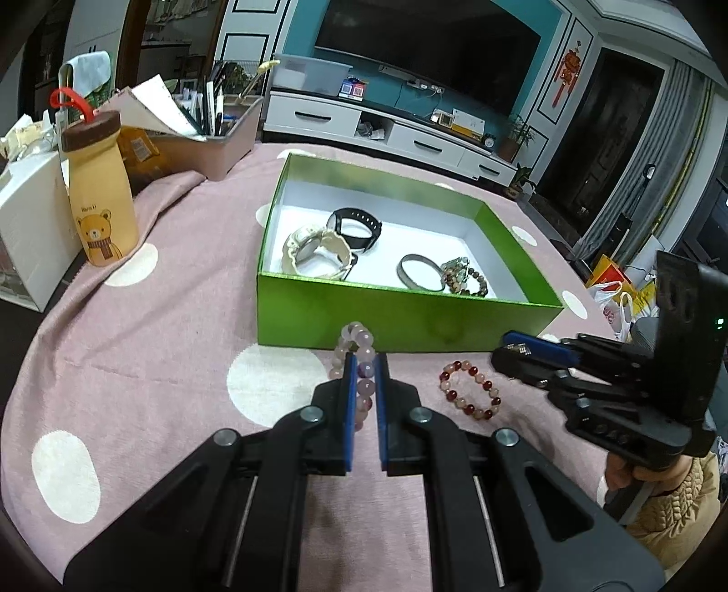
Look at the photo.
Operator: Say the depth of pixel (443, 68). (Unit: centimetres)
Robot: ~153.5 centimetres.
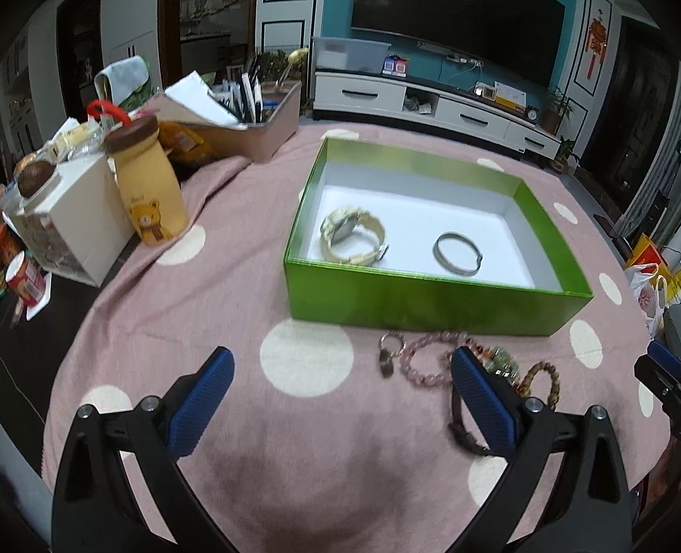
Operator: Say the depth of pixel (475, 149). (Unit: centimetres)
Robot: ~51.4 centimetres.
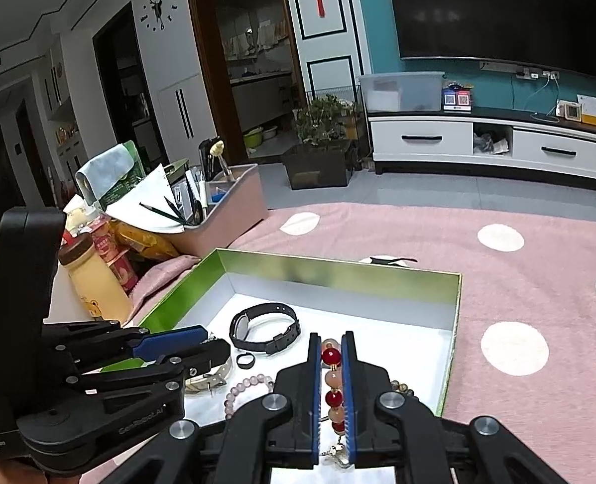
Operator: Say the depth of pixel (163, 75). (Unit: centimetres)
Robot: ~243.3 centimetres.
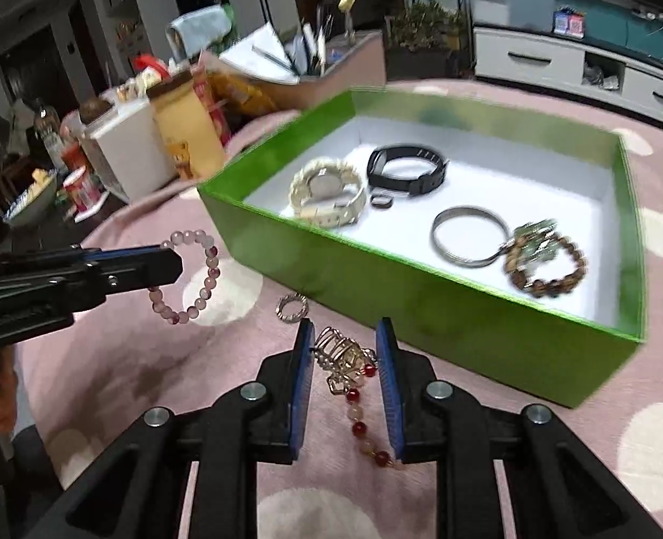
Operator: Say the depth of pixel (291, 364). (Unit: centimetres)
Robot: ~9.7 centimetres.
